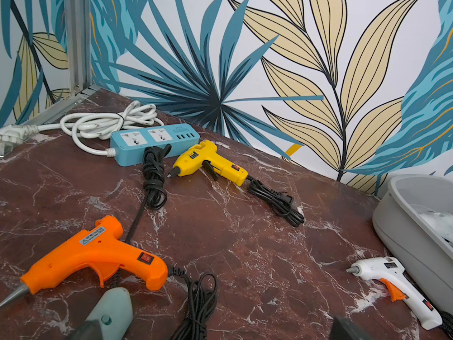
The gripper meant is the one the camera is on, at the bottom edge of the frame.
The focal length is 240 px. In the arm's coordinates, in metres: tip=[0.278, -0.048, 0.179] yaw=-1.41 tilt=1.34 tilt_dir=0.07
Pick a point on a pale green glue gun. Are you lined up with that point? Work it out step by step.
Pale green glue gun: at (112, 314)
Where the gripper would land if it went straight down: below the image
Gap right in the image ~ -0.043 m
Gap up in the image ~ 0.058 m
Image right, in the arm's axes = (cos(yaw), sin(yaw)) = (cos(-1.41), sin(-1.41)) = (0.160, -0.987)
Image up, in the arm's axes = (-sin(yaw), cos(yaw)) = (0.987, 0.160)
Move = gap right * image right + gap up * image up = -0.043 * (0.160, -0.987) + 0.058 * (0.987, 0.160) = (0.050, 0.052) m
New position = tip + move = (0.278, -0.048) + (0.050, 0.052) = (0.328, 0.004) m
Length of the move = sqrt(0.050**2 + 0.052**2) = 0.072 m
Lined up (within 0.02 m)? 0.072 >= 0.02, so no
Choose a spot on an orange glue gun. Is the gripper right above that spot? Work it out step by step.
Orange glue gun: at (99, 254)
Where the gripper would land if it went straight down: below the image
Gap right in the image ~ -0.073 m
Gap up in the image ~ 0.112 m
Image right, in the arm's axes = (cos(yaw), sin(yaw)) = (cos(-1.41), sin(-1.41)) = (0.160, -0.987)
Image up, in the arm's axes = (-sin(yaw), cos(yaw)) = (0.987, 0.160)
Move = gap right * image right + gap up * image up = -0.073 * (0.160, -0.987) + 0.112 * (0.987, 0.160) = (0.099, 0.090) m
New position = tip + move = (0.278, -0.048) + (0.099, 0.090) = (0.377, 0.042) m
Length of the move = sqrt(0.099**2 + 0.090**2) = 0.134 m
Lined up (within 0.02 m)? 0.134 >= 0.02, so no
